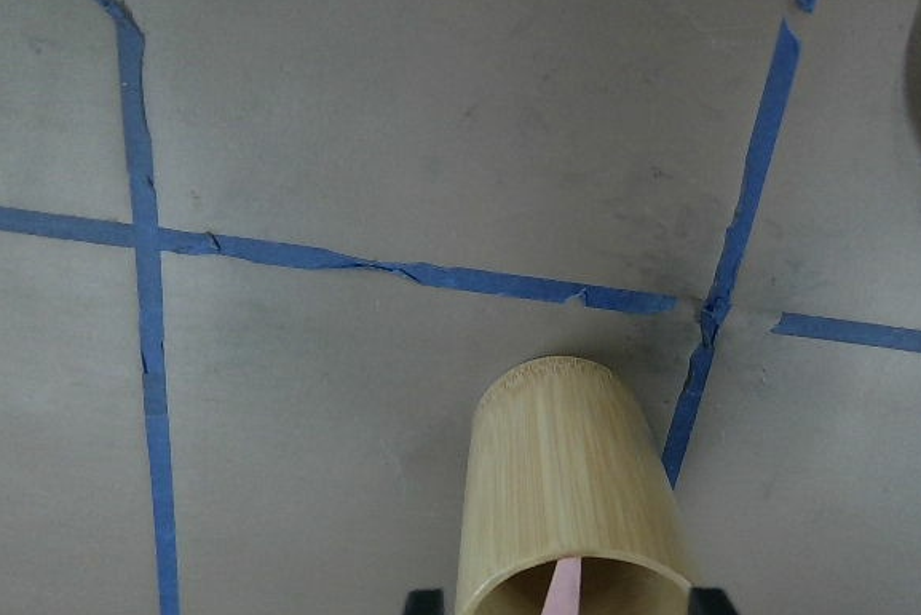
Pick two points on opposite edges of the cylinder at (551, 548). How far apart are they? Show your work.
Real size ≈ 7.2 cm
Edges: (460, 548), (685, 548)
Size in pixels = 685 - 460 = 225 px
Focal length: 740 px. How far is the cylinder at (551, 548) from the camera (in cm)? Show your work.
Depth = focal length * real size / size in pixels = 740 * 7.2 / 225 = 23.7 cm
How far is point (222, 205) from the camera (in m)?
0.291
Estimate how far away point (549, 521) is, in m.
0.220
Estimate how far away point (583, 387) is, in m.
0.299
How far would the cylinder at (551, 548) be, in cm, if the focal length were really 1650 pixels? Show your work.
Depth = focal length * real size / size in pixels = 1650 * 7.2 / 225 = 52.8 cm
